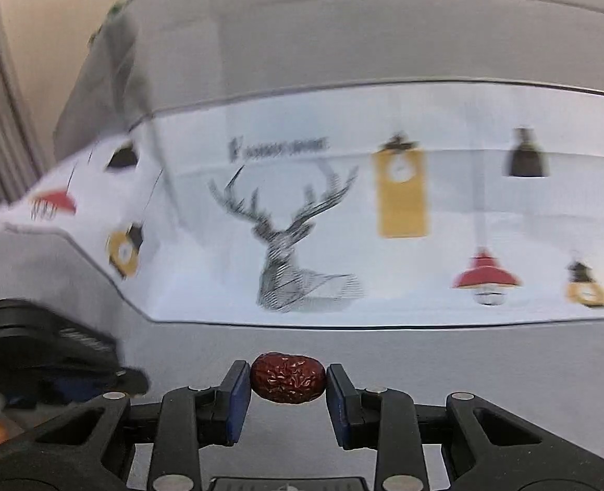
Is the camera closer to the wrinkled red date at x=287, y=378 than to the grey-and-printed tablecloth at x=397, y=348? yes
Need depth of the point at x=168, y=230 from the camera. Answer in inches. 21.4 in
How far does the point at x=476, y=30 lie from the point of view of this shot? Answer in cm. 41.5 cm
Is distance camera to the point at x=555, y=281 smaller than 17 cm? no
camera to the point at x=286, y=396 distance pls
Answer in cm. 12.6 cm
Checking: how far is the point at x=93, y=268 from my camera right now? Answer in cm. 39.9 cm
